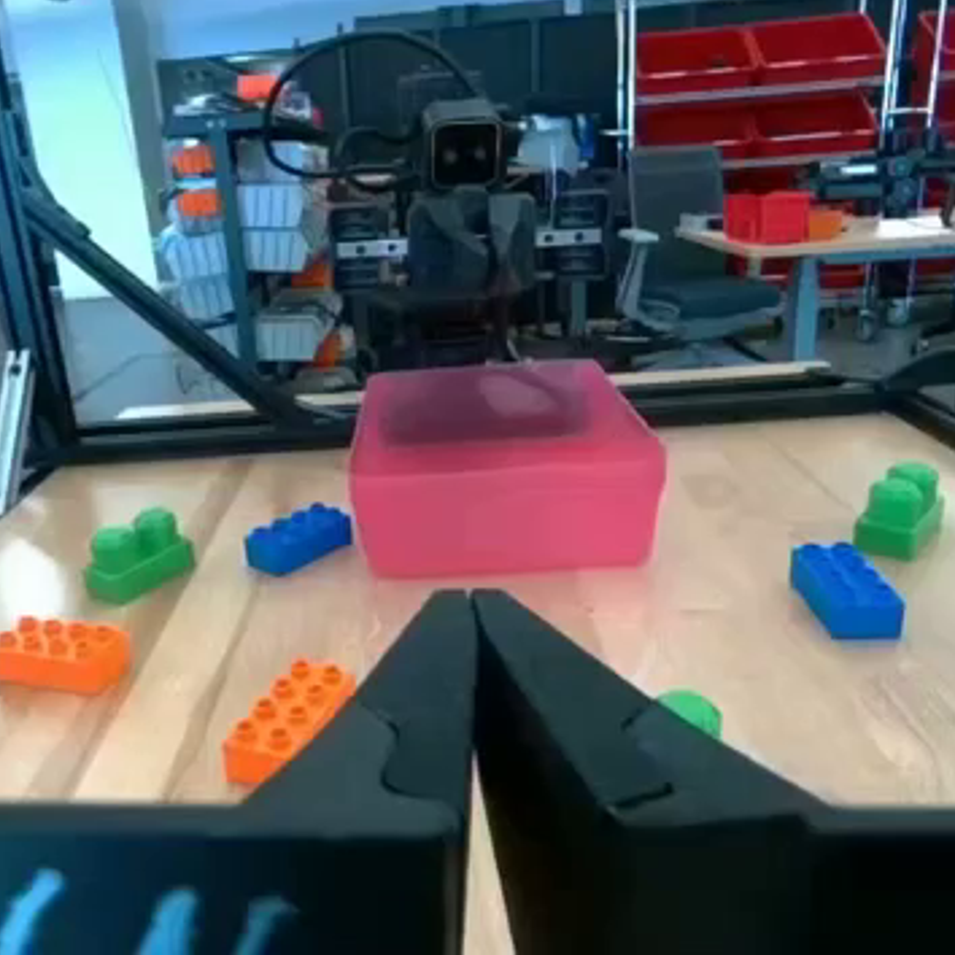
With x increasing to the right across the image, is the x-coordinate of the orange eight-stud block near (x=273, y=735) greater than that of the blue block near (x=853, y=602)? -> No.
Placing a thin print of this photo face up on a lightbox and looking down, which side would the blue block near (x=853, y=602) appear on: left or right? -> Right.
